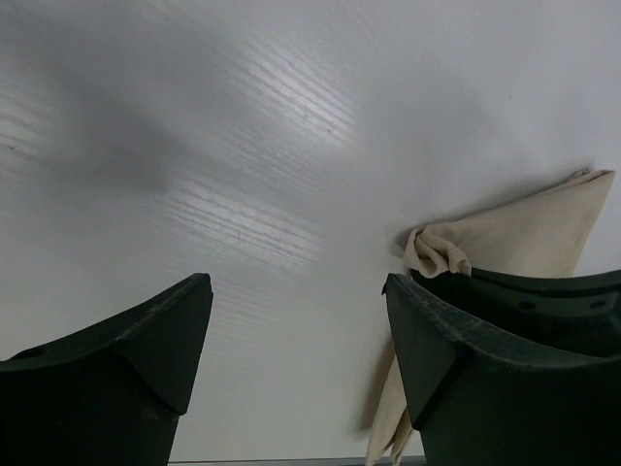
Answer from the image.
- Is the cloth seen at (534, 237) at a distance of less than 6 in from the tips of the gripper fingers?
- No
